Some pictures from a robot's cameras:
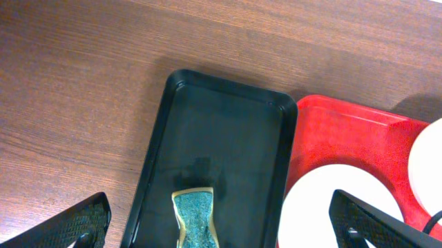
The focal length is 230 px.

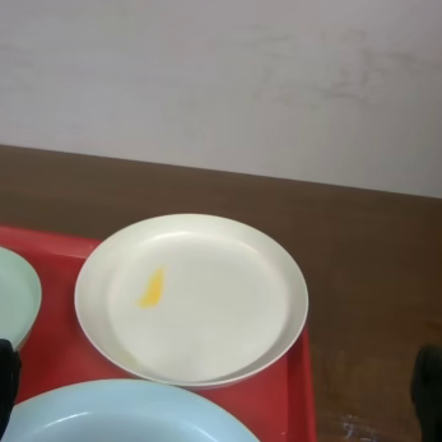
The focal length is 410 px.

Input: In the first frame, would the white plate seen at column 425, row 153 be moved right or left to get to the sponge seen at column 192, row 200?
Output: left
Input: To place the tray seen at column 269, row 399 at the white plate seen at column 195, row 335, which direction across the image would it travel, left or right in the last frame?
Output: left
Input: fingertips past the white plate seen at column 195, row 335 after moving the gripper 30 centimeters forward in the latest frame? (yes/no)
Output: yes
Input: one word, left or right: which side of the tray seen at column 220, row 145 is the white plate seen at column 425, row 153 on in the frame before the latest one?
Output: right
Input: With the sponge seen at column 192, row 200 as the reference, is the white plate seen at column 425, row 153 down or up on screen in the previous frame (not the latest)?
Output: up
